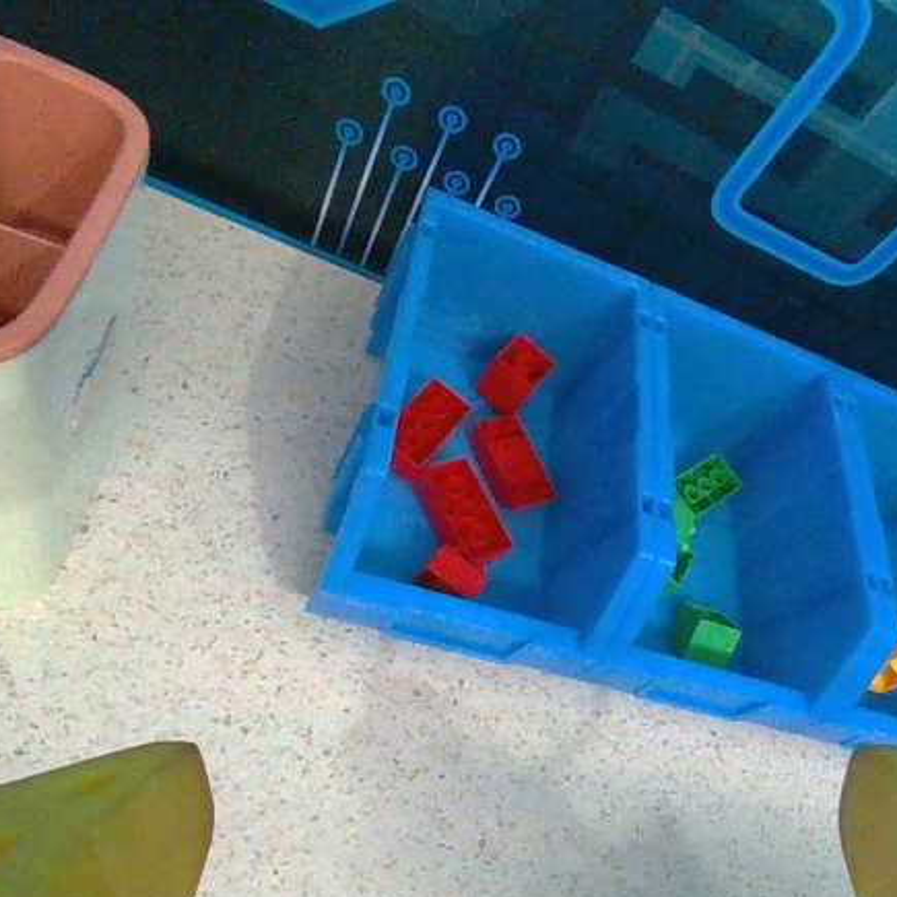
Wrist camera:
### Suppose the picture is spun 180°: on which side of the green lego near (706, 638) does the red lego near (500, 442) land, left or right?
right

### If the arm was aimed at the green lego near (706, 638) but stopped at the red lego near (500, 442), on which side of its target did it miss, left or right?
left

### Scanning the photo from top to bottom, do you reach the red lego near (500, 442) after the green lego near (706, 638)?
no

